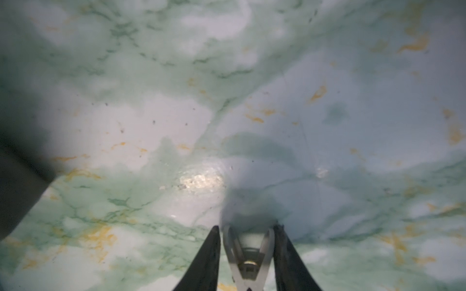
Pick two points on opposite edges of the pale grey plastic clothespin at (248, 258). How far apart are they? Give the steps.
True size ≈ 2.5 cm
Edges: (227, 258), (271, 258)
Apparent size = 271 - 227 = 44 px
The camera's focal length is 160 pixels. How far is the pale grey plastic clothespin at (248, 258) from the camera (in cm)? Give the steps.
Distance = focal length * true size / apparent size = 160 * 2.5 / 44 = 9.1 cm
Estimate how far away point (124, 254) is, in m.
0.117
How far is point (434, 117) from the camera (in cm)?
7.2
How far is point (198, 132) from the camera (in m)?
0.086
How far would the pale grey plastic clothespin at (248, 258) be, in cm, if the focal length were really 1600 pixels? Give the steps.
Distance = focal length * true size / apparent size = 1600 * 2.5 / 44 = 90.9 cm
